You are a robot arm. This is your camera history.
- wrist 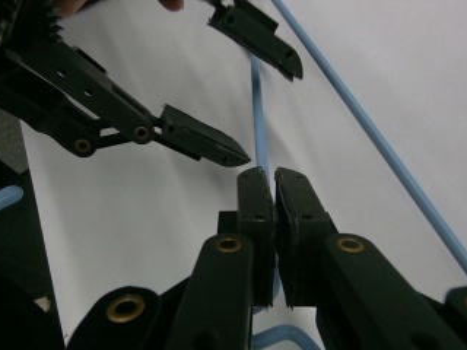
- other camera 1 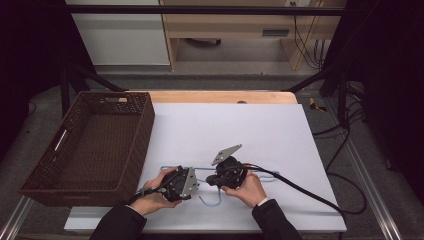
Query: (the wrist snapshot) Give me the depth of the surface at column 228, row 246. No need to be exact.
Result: 7 cm
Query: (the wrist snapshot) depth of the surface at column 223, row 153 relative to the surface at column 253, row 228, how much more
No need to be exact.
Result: 7 cm
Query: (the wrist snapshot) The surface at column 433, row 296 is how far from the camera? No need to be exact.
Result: 14 cm
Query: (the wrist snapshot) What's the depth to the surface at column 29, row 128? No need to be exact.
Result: 22 cm
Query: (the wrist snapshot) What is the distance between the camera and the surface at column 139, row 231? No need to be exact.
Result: 17 cm
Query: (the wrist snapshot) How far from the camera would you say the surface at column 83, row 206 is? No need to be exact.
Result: 19 cm
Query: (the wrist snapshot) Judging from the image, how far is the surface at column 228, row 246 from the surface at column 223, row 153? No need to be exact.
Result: 8 cm
